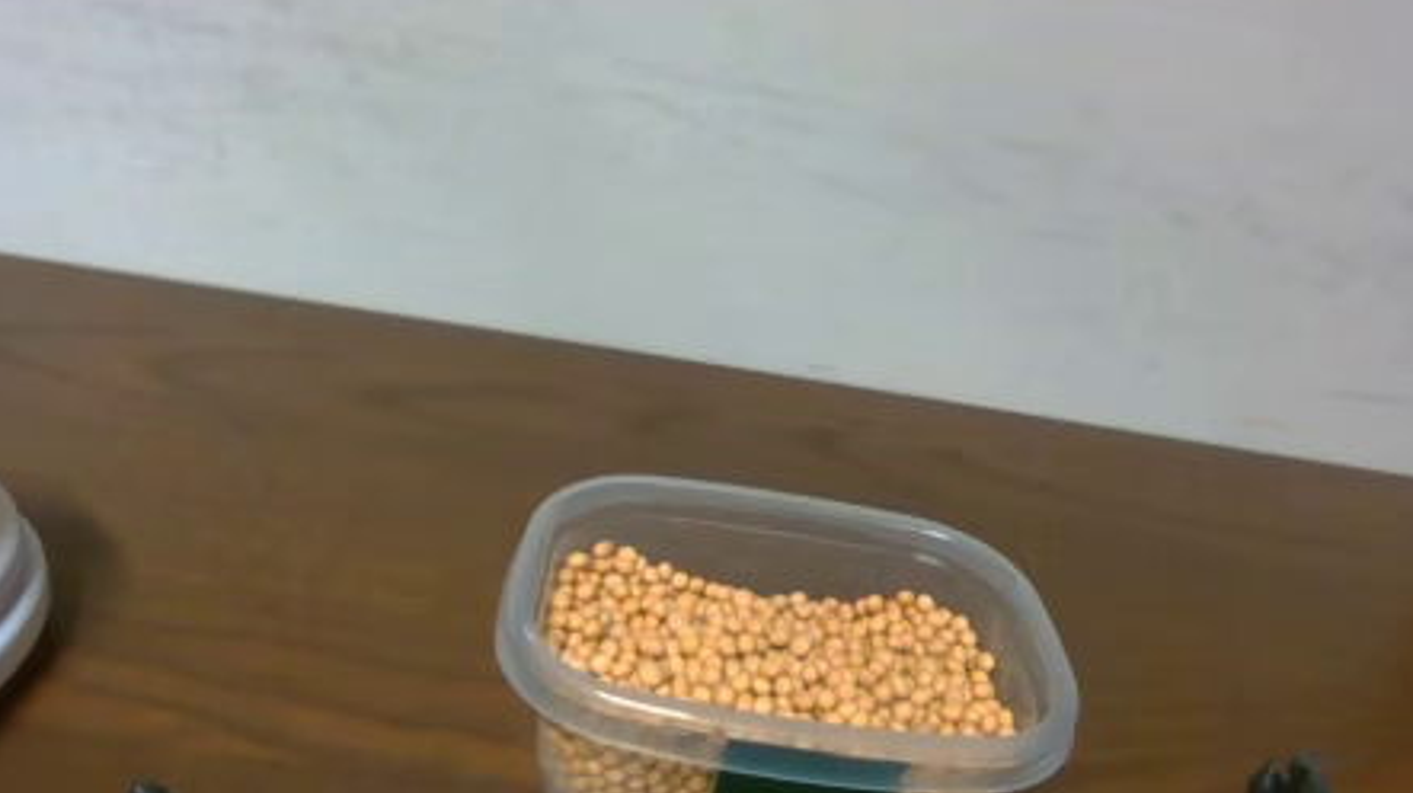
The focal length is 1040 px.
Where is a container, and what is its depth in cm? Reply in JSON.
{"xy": [631, 743], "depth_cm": 25.2}
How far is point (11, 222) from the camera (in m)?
0.576
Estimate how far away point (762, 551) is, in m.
0.344
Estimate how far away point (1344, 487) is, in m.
0.629
